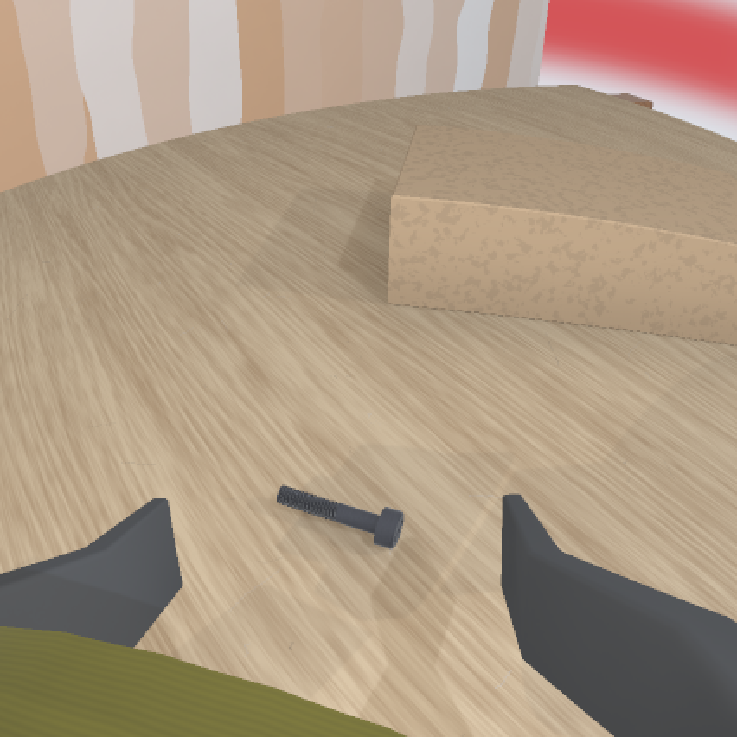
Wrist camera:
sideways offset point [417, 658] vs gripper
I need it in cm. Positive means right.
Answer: +1.9
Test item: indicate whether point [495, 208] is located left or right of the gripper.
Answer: right
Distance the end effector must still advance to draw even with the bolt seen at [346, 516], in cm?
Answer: 3.5
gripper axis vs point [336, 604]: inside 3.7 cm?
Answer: yes
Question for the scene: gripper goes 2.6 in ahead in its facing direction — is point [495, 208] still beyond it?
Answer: yes
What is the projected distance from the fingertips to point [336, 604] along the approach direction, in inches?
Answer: 0.7
